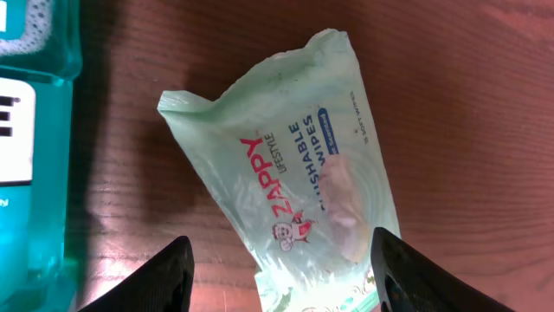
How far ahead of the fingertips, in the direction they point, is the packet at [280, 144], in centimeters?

2.0 cm.

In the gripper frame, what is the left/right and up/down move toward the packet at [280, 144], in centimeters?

Right: 0.2 cm, up: 3.3 cm.

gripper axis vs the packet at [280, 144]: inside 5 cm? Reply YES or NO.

YES.

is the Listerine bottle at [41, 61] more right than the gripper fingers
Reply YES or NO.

NO.

